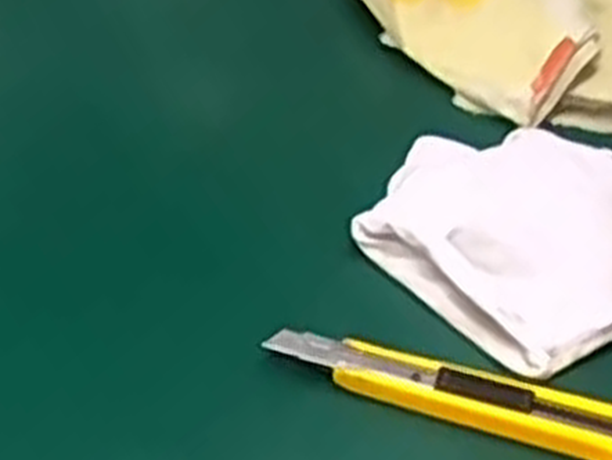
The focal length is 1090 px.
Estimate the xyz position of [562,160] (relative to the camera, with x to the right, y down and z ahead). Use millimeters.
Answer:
(96, -27, 422)

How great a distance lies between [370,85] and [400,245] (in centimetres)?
14.5

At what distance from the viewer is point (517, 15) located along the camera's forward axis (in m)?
0.49

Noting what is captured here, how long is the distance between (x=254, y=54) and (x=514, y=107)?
177mm

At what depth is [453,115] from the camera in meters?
0.48

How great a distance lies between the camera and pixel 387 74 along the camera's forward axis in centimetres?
50.5

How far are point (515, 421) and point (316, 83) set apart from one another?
0.820 ft

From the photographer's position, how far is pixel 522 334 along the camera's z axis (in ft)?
1.21

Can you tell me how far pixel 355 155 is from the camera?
0.53 metres

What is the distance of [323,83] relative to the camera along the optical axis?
542 mm

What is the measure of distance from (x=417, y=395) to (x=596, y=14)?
221 mm

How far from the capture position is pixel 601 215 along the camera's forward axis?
1.342 feet

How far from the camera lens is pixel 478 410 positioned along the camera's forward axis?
34.4 cm

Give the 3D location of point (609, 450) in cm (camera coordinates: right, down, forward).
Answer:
(8.9, 6.5, 33.9)

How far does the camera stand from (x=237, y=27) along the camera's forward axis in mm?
612

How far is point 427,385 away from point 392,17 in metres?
0.21

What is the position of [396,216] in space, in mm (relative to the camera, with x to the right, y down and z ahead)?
(32, -5, 391)

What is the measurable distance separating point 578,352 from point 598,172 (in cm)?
7.9
